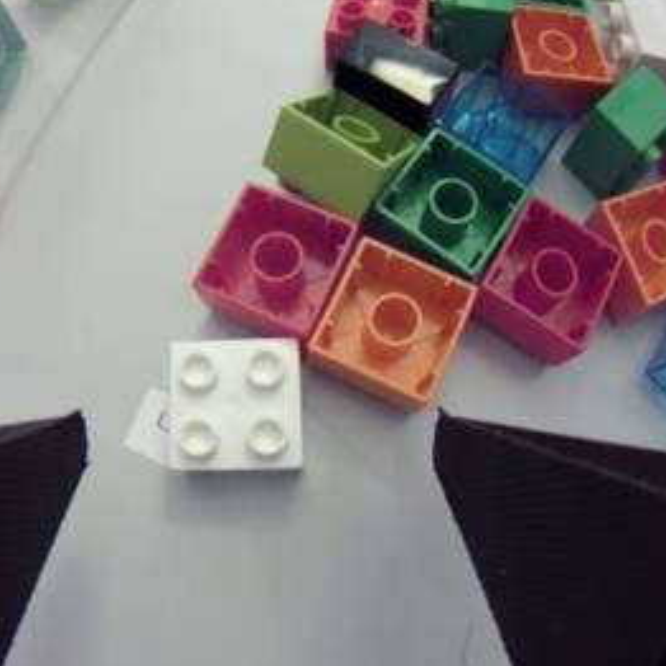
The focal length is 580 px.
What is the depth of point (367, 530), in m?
0.138
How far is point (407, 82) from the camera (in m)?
0.144
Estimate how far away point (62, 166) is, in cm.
18.4
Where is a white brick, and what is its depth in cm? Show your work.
Location: (240, 405)
Edge pixels: (169, 404), (301, 404)
Size in the image = 301 − 169 = 132 px
Physical size ≈ 3.2 cm
Depth = focal length × physical size / size in the image = 580 × 3.2 / 132 = 14.1 cm
